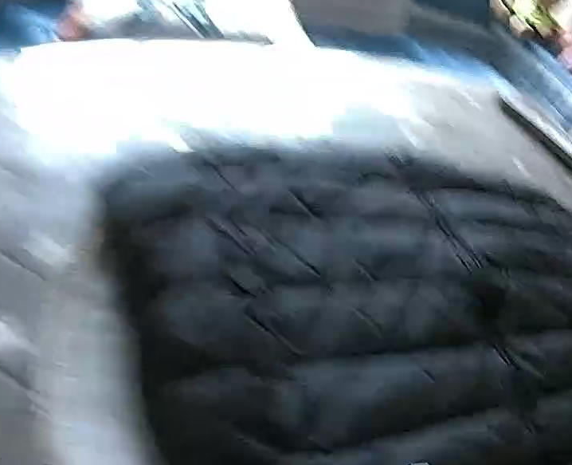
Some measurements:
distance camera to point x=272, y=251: 10.0 inches.
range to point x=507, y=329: 10.5 inches.
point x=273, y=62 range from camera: 18.2 inches.
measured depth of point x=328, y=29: 54.1 inches.
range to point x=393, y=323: 9.6 inches.
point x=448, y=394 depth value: 8.9 inches.
